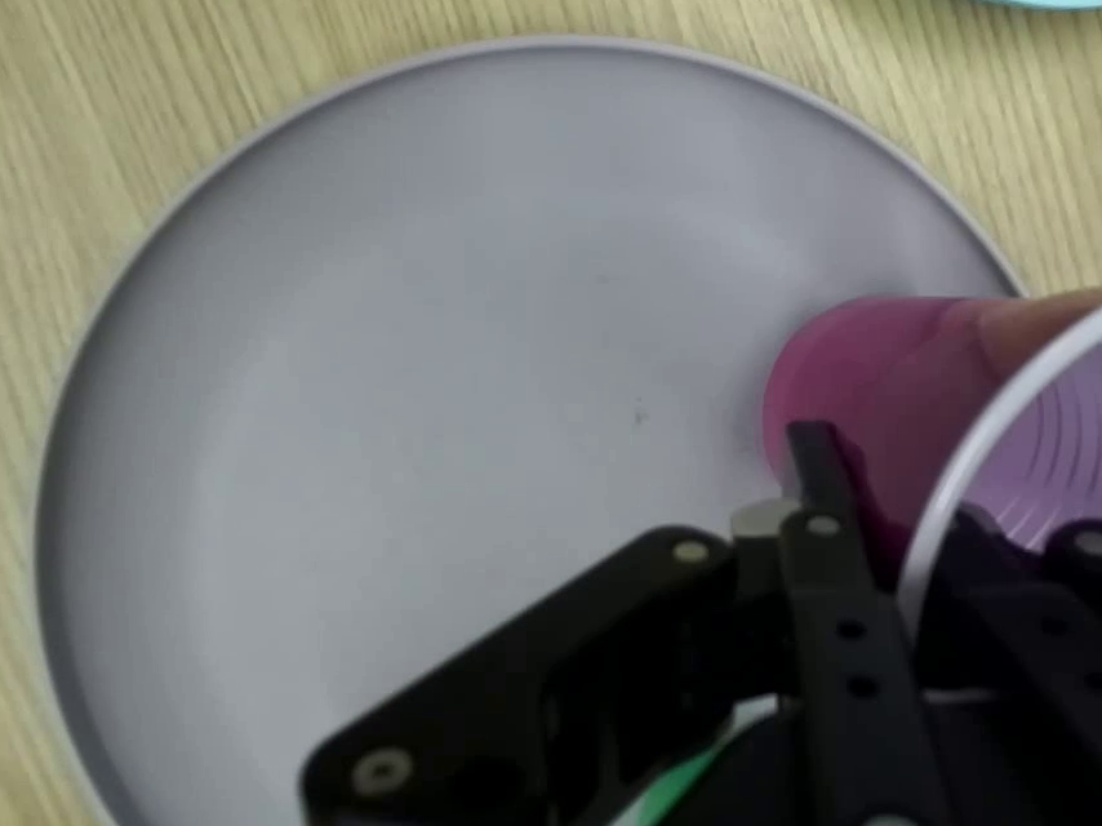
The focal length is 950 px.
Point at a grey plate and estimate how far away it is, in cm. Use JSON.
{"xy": [447, 320], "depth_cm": 23.9}
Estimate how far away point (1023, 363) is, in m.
0.12
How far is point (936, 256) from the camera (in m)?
0.24
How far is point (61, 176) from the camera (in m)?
0.23
